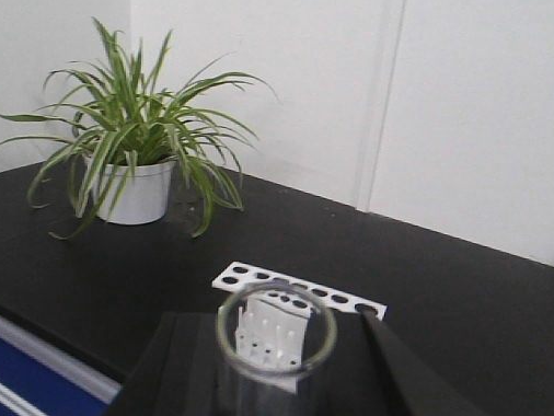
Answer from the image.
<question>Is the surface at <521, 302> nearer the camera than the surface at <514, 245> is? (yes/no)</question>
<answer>Yes</answer>
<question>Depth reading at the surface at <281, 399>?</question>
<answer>~8.5 cm</answer>
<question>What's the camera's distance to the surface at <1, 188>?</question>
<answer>~113.9 cm</answer>
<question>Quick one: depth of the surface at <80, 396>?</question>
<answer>~78.5 cm</answer>
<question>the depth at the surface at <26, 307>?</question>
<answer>~77.0 cm</answer>
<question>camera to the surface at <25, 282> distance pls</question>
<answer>~82.4 cm</answer>
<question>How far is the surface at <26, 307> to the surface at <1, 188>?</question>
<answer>~46.9 cm</answer>
